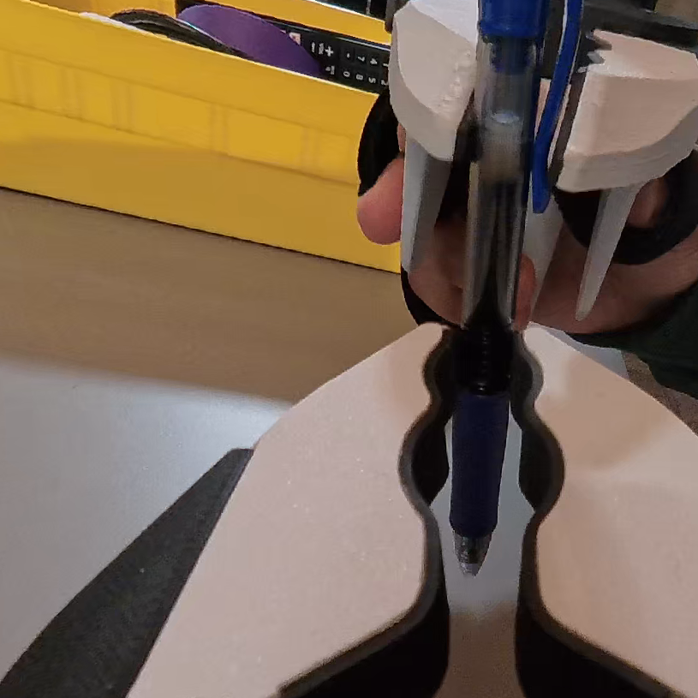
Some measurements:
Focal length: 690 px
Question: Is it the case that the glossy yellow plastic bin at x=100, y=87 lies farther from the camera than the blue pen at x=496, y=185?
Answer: yes

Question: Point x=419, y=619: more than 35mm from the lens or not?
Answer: yes

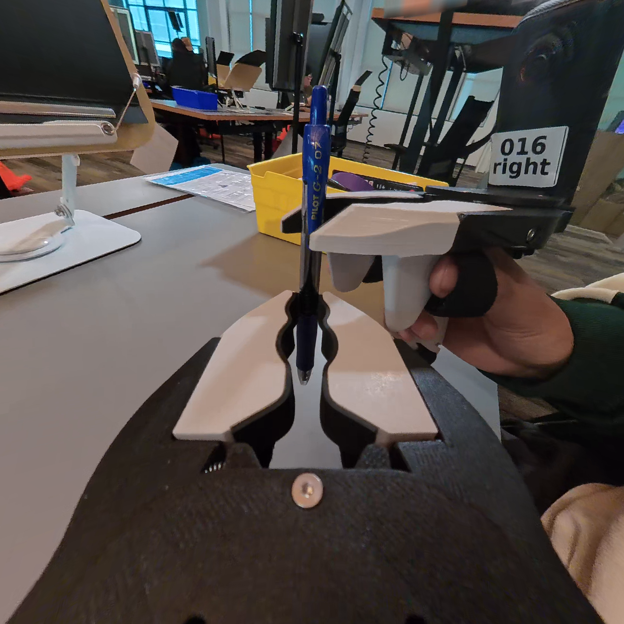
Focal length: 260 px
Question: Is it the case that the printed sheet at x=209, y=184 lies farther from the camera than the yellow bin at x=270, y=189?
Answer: yes

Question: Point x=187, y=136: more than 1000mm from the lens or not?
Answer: yes

